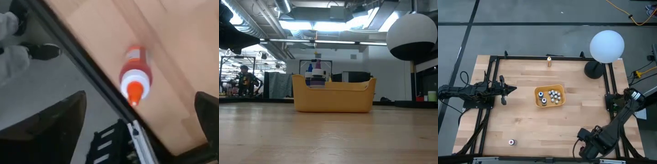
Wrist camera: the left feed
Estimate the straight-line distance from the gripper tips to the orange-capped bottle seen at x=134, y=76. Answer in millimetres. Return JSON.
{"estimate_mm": 49}

